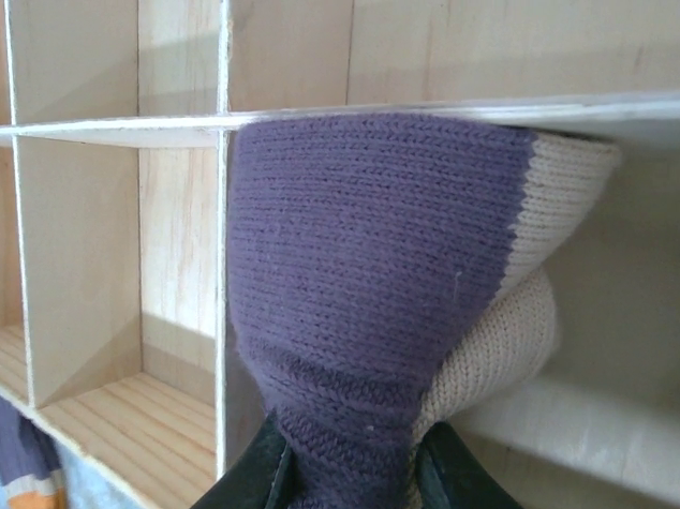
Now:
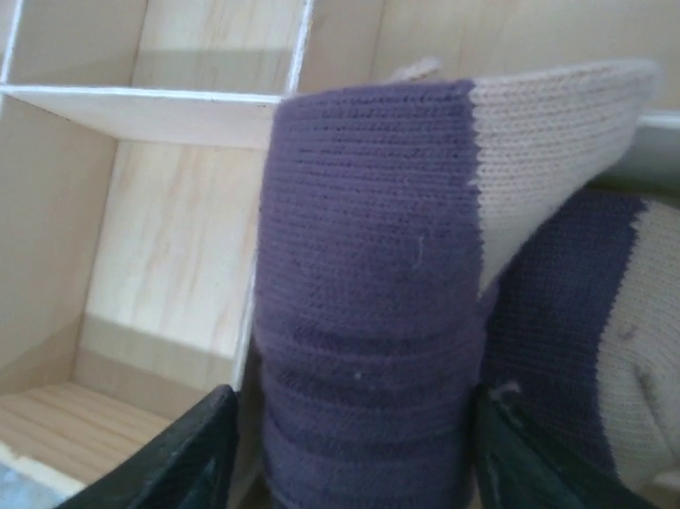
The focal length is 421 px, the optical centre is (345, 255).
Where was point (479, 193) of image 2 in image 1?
moved
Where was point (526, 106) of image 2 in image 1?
moved
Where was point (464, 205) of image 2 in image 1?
moved
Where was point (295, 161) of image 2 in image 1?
moved
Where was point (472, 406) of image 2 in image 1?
on the gripper
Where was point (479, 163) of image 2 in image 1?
moved
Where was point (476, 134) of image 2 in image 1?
moved
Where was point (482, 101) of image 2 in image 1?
moved
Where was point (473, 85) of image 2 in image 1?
moved
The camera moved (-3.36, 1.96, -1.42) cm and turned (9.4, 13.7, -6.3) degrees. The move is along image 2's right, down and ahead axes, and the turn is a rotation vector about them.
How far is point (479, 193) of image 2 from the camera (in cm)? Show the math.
Match in image 1: it moved, so can't triangulate
Depth: about 6.8 cm
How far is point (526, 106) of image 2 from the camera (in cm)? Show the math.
Match in image 1: it moved, so can't triangulate
Depth: about 6.3 cm
